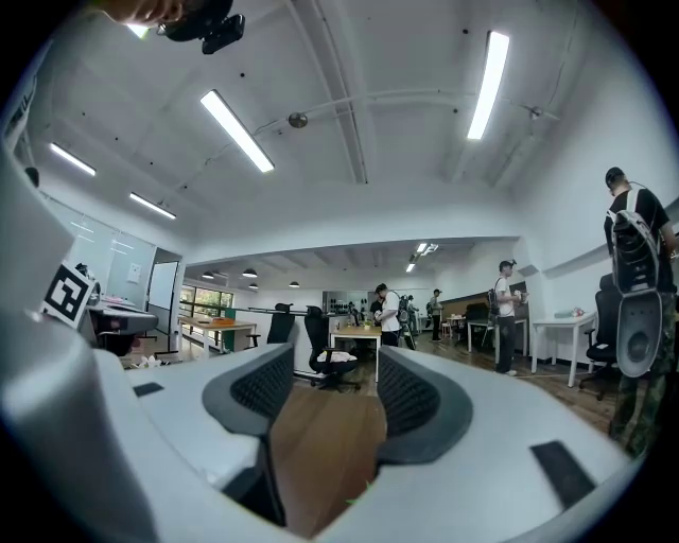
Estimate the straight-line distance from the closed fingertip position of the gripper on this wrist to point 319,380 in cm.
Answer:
243.8

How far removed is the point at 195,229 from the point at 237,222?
213.0 centimetres

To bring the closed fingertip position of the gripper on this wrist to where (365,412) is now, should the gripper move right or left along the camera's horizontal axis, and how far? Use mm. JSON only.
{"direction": "right", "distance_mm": 98}

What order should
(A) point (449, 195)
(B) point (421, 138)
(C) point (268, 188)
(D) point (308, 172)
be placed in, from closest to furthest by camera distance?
(B) point (421, 138), (A) point (449, 195), (D) point (308, 172), (C) point (268, 188)

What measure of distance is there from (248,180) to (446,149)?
377.1 cm

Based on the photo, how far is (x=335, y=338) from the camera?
2.439 metres

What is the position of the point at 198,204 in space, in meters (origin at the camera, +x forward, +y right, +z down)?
(3.413, -3.788, -1.734)

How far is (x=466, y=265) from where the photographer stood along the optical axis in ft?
13.228

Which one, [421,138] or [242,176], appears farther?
[242,176]

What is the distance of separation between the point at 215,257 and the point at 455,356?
20.316 feet

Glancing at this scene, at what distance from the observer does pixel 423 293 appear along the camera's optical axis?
4905mm

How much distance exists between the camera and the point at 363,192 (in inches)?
108.87

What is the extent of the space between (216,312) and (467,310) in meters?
7.355

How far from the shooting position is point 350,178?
286.5 centimetres

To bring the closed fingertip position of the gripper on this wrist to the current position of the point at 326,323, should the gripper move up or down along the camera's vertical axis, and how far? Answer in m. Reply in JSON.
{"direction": "down", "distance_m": 0.795}

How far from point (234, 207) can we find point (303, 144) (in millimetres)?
2742

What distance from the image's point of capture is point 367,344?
3.784 metres

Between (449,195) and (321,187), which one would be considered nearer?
(449,195)

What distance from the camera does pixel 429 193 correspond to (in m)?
2.413

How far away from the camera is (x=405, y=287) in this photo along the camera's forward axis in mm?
5046

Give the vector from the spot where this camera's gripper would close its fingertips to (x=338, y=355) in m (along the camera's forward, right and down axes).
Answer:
(1.768, 0.034, 1.073)

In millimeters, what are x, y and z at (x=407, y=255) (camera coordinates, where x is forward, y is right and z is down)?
(4986, 2336, -400)

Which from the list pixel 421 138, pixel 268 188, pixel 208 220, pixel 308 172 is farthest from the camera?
pixel 208 220

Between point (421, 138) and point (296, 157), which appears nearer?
point (421, 138)

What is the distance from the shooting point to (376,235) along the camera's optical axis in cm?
249.9

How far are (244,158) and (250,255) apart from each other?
6.331ft

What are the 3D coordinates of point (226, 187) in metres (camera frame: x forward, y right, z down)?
(3.020, -2.534, -1.841)
